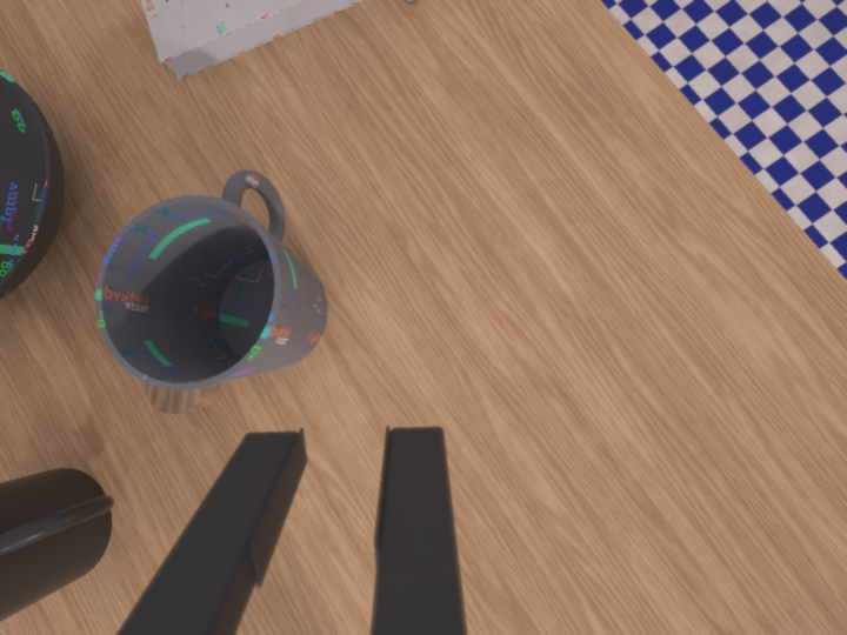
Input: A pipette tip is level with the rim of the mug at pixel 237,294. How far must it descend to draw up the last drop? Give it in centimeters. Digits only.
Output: 8.8
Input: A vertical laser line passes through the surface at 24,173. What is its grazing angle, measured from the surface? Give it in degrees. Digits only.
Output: 90
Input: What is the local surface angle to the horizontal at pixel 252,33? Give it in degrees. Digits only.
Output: 89
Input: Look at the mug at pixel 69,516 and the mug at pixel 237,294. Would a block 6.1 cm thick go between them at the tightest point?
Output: Yes.
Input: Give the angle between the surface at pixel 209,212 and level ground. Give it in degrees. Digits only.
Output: 85
